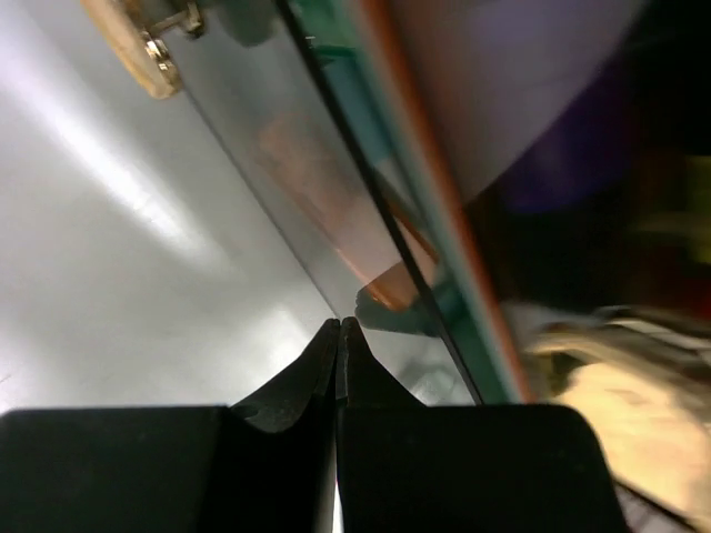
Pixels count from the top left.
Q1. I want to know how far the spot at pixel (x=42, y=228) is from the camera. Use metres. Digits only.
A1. 0.12

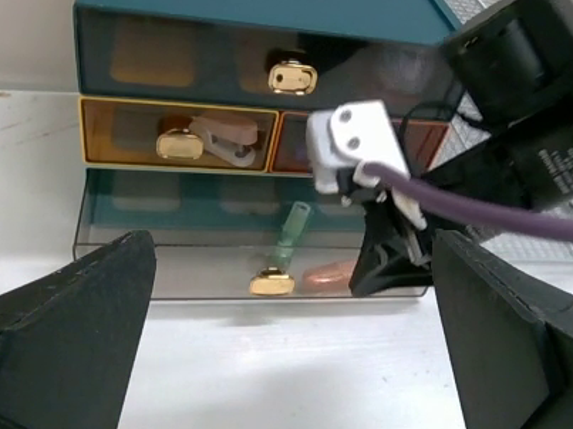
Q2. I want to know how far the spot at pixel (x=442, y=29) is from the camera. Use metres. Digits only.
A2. 0.48

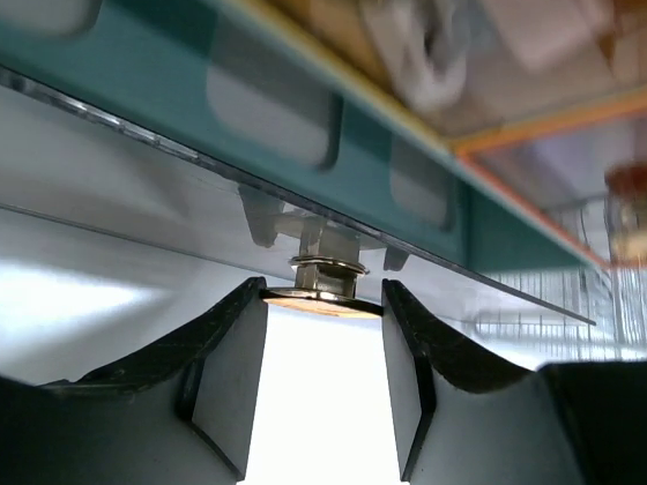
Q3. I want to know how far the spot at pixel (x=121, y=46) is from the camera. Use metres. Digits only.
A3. 0.15

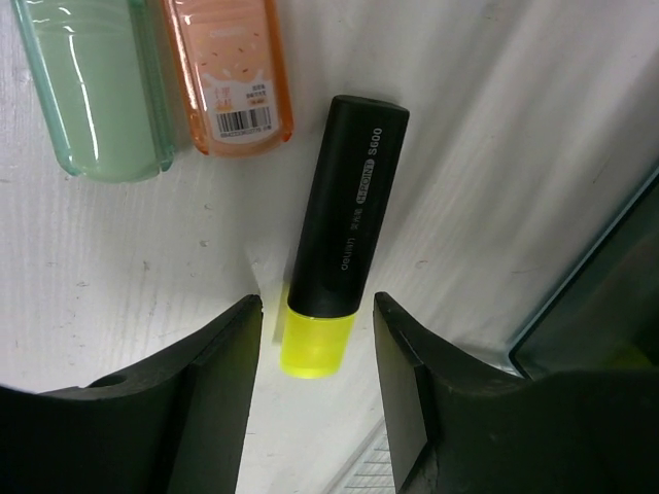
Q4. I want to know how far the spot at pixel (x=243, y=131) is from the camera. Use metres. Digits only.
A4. 0.10

